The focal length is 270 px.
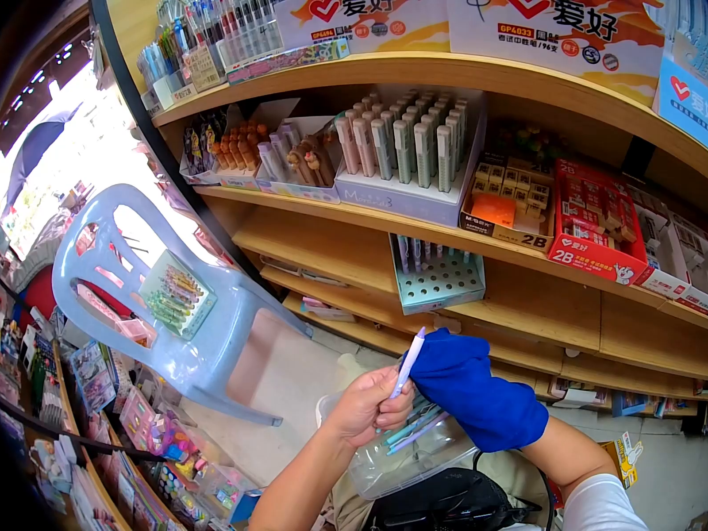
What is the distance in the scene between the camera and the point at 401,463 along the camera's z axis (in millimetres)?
367

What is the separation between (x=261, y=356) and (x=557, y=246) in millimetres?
1117

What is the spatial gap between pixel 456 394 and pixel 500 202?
0.223 m

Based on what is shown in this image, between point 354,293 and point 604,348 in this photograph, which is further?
point 354,293

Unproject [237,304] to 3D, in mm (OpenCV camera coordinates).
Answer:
(-308, 101, 664)

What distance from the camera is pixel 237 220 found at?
721 mm

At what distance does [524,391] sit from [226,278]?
742mm

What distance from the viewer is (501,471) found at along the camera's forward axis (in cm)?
29.5

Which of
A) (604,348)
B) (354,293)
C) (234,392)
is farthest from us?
(234,392)

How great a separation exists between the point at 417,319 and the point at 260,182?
1.565 ft

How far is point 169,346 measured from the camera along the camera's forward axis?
2.171 ft

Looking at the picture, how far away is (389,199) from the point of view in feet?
1.034

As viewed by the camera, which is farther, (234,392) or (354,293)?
(234,392)

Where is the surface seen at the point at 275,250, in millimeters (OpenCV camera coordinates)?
(-194, -37, 656)

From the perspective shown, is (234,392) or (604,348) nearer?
(604,348)

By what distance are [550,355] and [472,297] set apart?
0.316 m

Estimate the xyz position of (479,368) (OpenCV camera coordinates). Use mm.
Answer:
(127, 108, 246)

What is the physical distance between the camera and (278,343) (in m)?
1.070

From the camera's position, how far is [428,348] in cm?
26.3

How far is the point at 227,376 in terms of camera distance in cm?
59.1

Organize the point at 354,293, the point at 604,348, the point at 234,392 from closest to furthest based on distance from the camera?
the point at 604,348 → the point at 354,293 → the point at 234,392

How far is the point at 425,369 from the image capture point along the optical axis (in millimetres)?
255

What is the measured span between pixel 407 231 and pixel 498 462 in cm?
39.2
